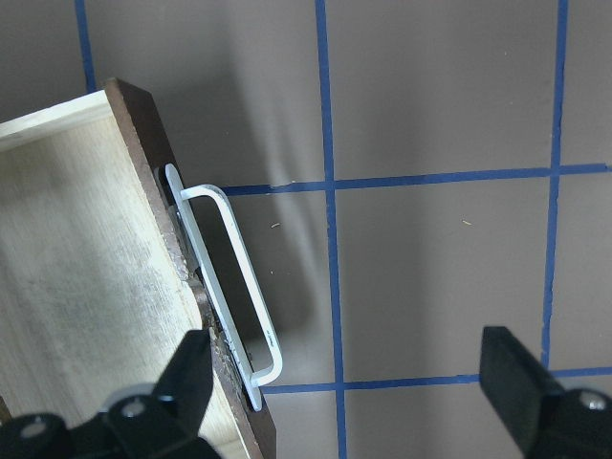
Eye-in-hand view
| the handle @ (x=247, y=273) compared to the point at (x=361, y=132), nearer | The handle @ (x=247, y=273) |
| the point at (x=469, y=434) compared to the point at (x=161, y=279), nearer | The point at (x=161, y=279) |
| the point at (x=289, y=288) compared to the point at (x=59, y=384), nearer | The point at (x=59, y=384) |
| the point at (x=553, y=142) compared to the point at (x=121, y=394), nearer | The point at (x=121, y=394) |
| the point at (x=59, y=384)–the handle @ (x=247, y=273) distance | 19.9 cm |
